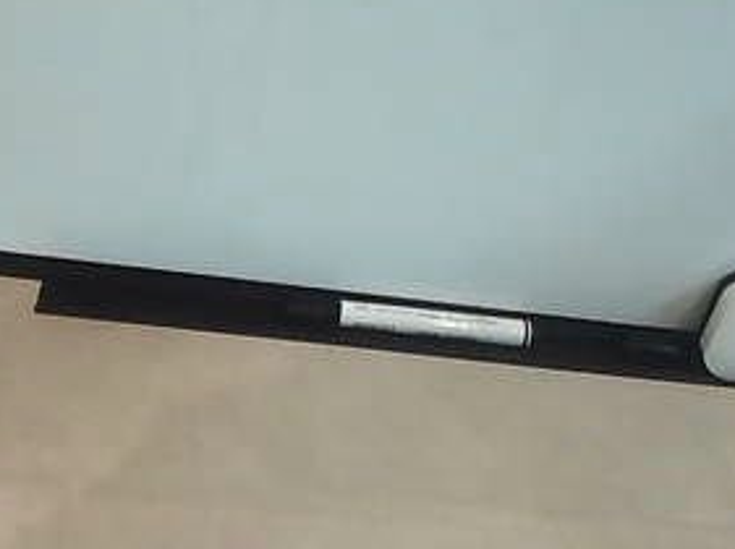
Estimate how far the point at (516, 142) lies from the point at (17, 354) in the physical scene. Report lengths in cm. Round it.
distance from the point at (17, 354) to the point at (516, 142) is roughly 117 cm

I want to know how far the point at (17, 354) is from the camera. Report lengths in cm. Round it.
The camera sees the point at (17, 354) at a depth of 163 cm.

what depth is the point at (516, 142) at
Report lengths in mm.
The depth of the point at (516, 142) is 621 mm.

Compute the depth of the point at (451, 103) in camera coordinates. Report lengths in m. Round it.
The point at (451, 103) lies at roughly 0.60 m from the camera.

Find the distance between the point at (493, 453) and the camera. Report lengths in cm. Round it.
In this image, the depth of the point at (493, 453) is roughly 165 cm.

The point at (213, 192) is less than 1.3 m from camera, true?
Yes

